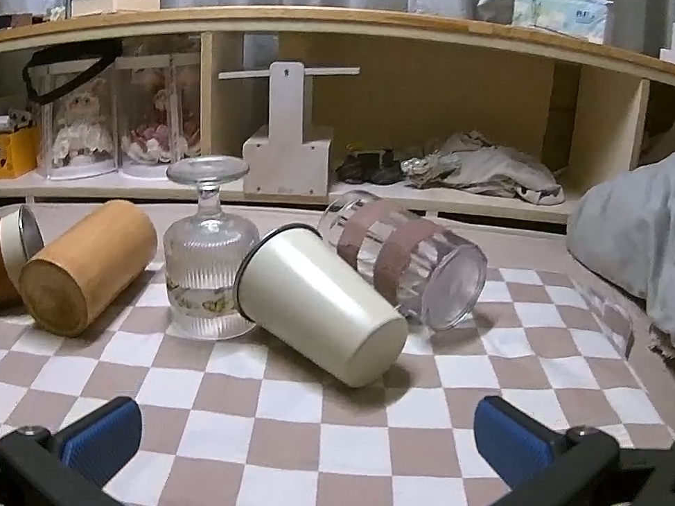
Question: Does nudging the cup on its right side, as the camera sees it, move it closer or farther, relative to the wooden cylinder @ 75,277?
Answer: closer

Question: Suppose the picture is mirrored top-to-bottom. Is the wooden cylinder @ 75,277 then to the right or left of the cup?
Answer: left

